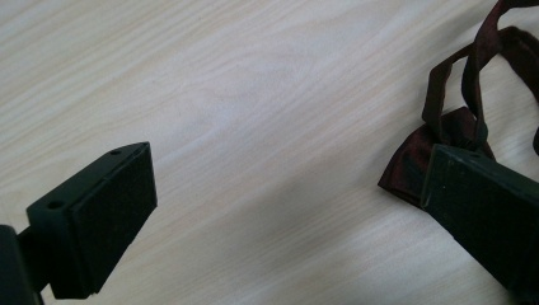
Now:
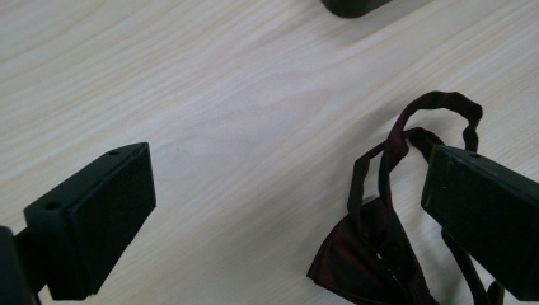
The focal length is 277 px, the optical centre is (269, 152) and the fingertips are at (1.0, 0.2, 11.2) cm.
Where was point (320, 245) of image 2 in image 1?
[392, 155]
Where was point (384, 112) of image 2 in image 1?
[465, 19]
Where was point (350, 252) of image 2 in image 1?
[425, 161]
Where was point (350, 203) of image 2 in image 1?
[425, 115]
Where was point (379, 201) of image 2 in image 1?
[465, 110]
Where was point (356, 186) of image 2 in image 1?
[433, 97]
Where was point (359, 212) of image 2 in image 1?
[440, 121]
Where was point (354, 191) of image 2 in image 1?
[430, 102]
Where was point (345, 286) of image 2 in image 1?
[419, 192]
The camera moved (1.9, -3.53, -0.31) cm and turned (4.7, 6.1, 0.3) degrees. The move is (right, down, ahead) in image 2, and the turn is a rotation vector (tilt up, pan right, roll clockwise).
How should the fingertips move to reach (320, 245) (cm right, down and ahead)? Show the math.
In image 1: (392, 155)
Lens distortion: small
Corrected for the turn = (392, 155) rotated by (-4.7, -6.1, -0.3) degrees = (359, 177)
Disparity in y = 177 - 245 = -68 px
Pixels from centre = 177 - 152 = 25 px
Depth = (focal length · move down - pixels from centre · move ahead) / disparity = (277 · (-3.53) - 25 · (-0.31)) / (-68) = (-977.81 - (-7.75)) / (-68) = -970.06 / (-68) = 14.3 cm
Right of the camera = (x - centre x) · depth / focal length = (320 - 269) · 14.3 / 277 = 2.6 cm
Down from the camera = (y - centre y) · depth / focal length = (245 - 152) · 14.3 / 277 = 4.8 cm
From the fingertips = (right, down, depth) - fingertips = (2.6, 4.8, 14.3) - (1.0, 0.2, 11.2) = (1.6, 4.6, 3.1) cm
Between the fingers? no
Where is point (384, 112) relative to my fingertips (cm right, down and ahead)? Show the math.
In image 1: (465, 19)
Lens distortion: small
Corrected for the turn = (465, 19) rotated by (-4.7, -6.1, -0.3) degrees = (418, 52)
Disparity in y = 52 - 112 = -60 px
Pixels from centre = 52 - 152 = -100 px
Depth = (focal length · move down - pixels from centre · move ahead) / disparity = (277 · (-3.53) - (-100) · (-0.31)) / (-60) = (-977.81 - 31) / (-60) = -1008.81 / (-60) = 16.8 cm
Right of the camera = (x - centre x) · depth / focal length = (384 - 269) · 16.8 / 277 = 7.0 cm
Down from the camera = (y - centre y) · depth / focal length = (112 - 152) · 16.8 / 277 = -2.4 cm
From the fingertips = (right, down, depth) - fingertips = (7.0, -2.4, 16.8) - (1.0, 0.2, 11.2) = (6.0, -2.6, 5.6) cm
Between the fingers? no
